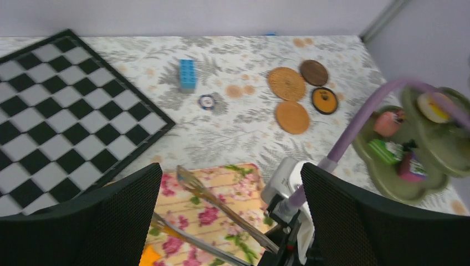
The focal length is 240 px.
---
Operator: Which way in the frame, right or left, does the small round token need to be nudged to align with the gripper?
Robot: Right.
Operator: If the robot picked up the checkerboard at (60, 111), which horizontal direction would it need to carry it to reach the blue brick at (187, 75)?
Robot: Right.
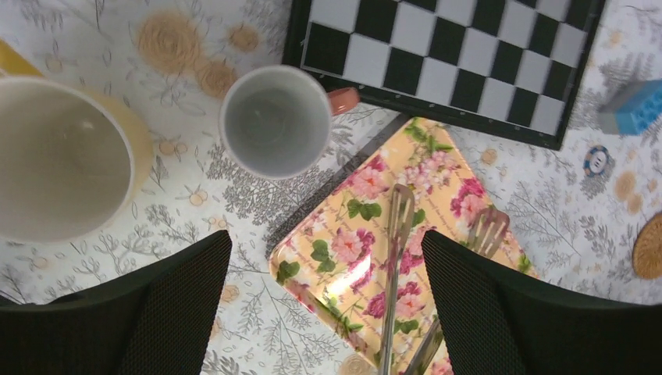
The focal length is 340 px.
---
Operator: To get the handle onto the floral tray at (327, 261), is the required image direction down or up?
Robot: Down.
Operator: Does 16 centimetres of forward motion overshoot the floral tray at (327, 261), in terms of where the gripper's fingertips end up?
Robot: Yes.
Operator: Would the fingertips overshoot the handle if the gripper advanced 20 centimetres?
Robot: Yes.
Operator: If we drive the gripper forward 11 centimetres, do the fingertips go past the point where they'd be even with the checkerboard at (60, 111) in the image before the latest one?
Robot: No.
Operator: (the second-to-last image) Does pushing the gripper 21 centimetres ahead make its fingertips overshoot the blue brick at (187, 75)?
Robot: No.
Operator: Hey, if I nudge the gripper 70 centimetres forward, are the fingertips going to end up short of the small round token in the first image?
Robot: No.
